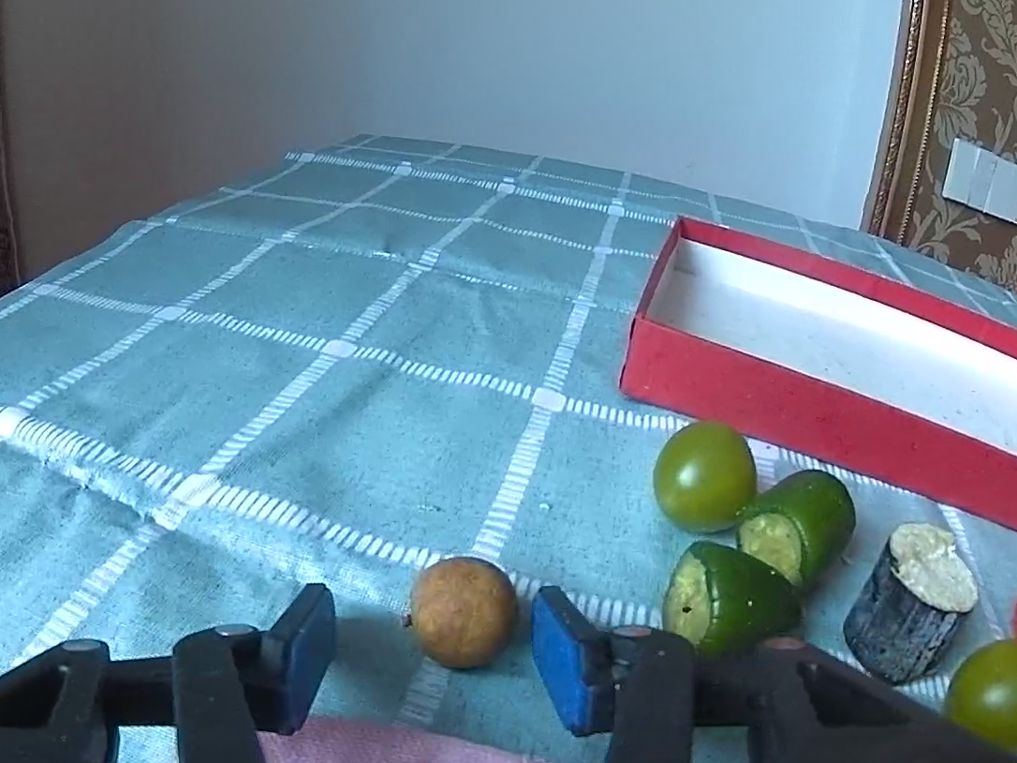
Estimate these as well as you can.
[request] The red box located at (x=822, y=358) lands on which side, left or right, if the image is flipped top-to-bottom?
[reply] right
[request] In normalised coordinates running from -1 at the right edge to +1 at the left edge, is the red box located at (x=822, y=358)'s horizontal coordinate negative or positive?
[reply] negative
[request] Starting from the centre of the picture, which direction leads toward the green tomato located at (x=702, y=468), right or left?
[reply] right
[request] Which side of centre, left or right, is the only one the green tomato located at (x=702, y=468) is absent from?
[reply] left
